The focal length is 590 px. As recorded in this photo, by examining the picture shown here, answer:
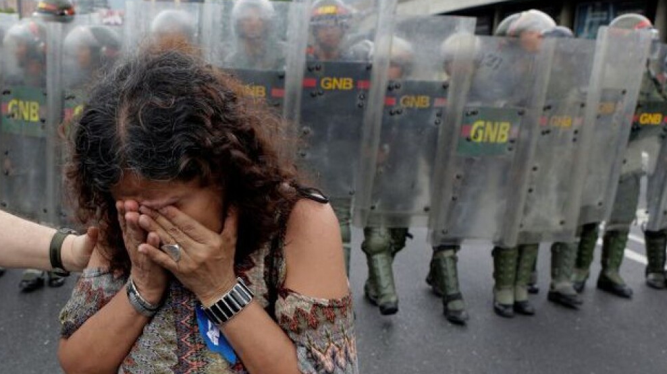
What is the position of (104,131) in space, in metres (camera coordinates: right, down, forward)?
(-0.40, -0.10, 1.03)

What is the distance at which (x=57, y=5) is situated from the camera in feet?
15.0

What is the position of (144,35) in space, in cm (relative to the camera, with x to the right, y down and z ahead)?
(-44, -36, 137)

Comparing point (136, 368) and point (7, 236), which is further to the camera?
point (7, 236)

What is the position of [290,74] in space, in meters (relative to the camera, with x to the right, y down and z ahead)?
(-0.26, -0.68, 3.59)

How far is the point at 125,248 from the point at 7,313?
312 cm

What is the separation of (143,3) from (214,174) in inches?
115

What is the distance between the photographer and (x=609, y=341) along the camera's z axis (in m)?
3.81

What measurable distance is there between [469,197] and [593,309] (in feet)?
4.37

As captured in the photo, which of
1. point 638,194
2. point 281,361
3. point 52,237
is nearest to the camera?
point 281,361

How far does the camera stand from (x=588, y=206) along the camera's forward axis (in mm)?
4228

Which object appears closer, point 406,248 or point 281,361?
point 281,361

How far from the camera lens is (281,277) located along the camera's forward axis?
1.16 meters

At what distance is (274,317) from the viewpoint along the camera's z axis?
117cm

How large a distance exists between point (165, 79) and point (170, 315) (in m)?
0.45

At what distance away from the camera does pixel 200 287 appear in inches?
42.0

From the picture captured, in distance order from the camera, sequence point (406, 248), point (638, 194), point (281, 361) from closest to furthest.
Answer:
1. point (281, 361)
2. point (638, 194)
3. point (406, 248)

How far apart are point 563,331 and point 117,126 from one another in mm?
3606

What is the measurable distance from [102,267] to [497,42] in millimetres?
3040

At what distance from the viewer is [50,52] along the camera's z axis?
374 centimetres

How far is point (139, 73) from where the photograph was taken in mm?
1040

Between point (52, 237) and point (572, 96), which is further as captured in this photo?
point (572, 96)

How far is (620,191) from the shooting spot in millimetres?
4355
